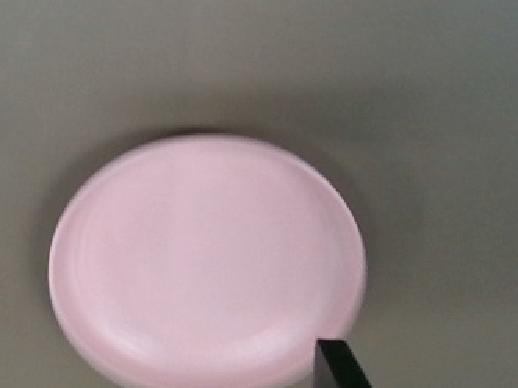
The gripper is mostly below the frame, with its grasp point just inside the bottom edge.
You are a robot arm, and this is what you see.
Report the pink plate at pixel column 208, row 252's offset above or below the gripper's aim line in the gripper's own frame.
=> 31 millimetres down
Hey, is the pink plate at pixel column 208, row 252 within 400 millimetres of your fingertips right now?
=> Yes
